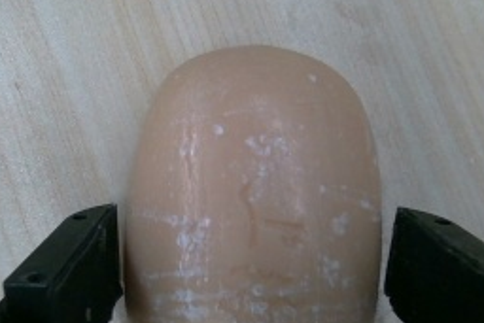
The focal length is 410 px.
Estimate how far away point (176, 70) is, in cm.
8.2
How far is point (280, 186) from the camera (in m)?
0.072
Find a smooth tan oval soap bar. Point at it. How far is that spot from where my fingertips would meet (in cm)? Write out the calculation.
Where the fingertips would meet: at (245, 223), depth ≈ 11.2 cm
Smooth tan oval soap bar: at (254, 218), depth ≈ 7.1 cm
Ahead = object depth − fingertip depth = 7.1 − 11.2 = -4.1 cm
Right of the fingertips ≈ -0.2 cm
Down from the fingertips ≈ -0.3 cm
Total distance = √(ahead² + right² + down²) = √((-4.1)² + (-0.2)² + (-0.3)²) = 4.1 cm
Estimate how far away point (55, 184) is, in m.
0.108
